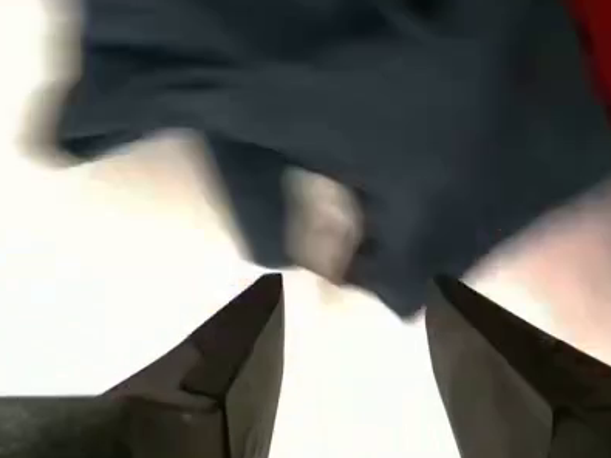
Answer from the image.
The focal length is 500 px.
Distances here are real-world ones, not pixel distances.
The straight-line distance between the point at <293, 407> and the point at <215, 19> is 185 millimetres.
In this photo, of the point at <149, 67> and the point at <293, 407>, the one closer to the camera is the point at <149, 67>.
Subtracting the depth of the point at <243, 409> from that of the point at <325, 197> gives 163 millimetres.
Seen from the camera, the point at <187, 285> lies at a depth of 234 millimetres.
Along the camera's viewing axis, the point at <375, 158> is 220 millimetres out.
